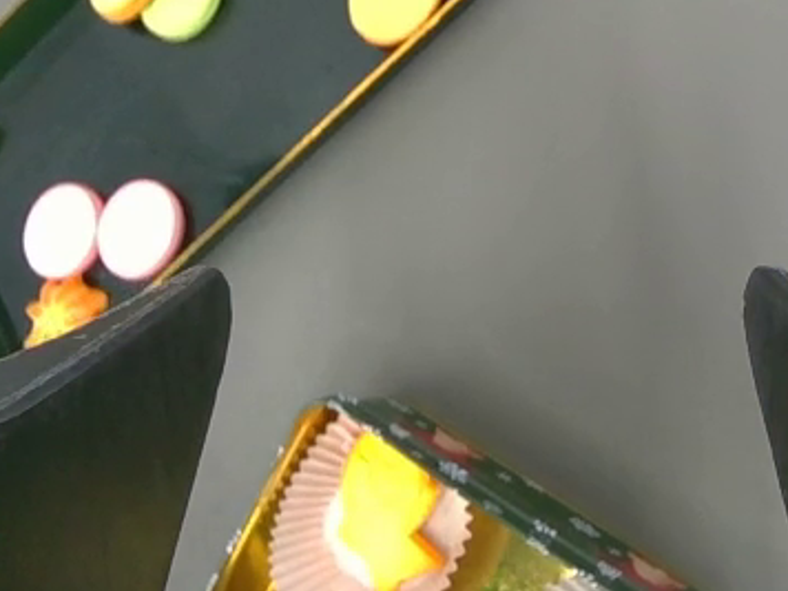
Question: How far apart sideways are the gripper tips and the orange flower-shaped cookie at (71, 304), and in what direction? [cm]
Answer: left 19.4 centimetres

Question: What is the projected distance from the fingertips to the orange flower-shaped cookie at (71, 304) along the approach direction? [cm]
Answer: approximately 12.5 centimetres

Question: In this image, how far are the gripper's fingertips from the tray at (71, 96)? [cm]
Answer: approximately 36.6 centimetres

